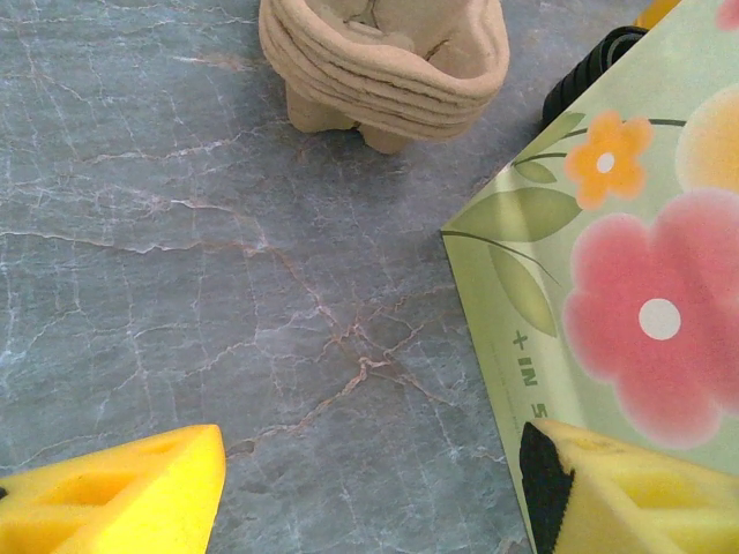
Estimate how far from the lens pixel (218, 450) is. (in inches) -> 3.7 in
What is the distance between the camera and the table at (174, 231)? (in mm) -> 181 mm
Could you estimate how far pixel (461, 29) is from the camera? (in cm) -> 20.4 cm
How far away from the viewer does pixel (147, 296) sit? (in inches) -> 6.6 in
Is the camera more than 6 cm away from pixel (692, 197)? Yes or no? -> yes
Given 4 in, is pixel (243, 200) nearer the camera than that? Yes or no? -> no
